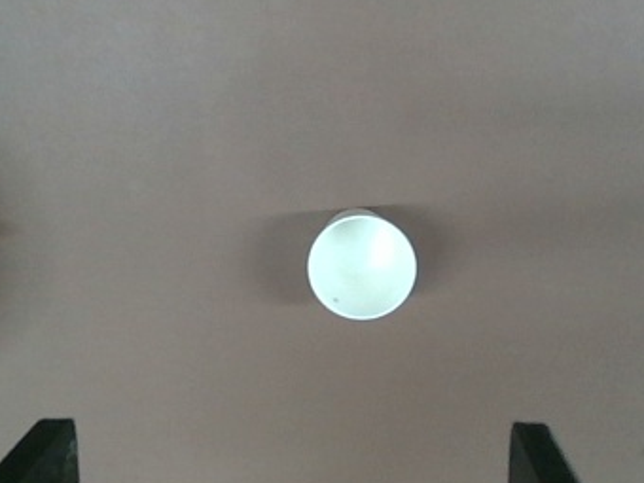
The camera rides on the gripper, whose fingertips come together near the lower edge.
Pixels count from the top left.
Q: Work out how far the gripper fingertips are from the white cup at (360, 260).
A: ~411 millimetres.
